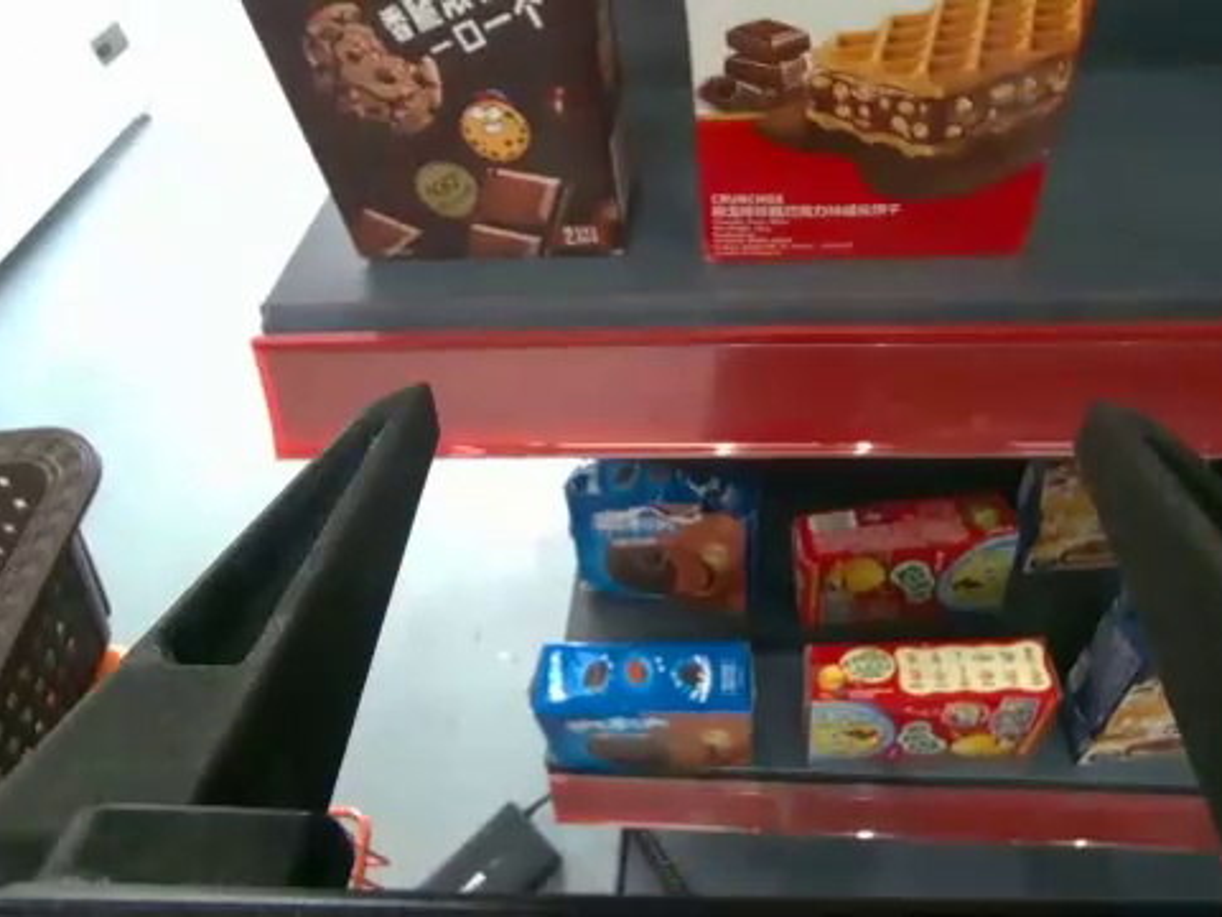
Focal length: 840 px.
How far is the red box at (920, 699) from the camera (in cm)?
49.9
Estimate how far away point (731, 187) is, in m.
0.230
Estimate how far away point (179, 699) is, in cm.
7.5
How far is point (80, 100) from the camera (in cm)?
206.8
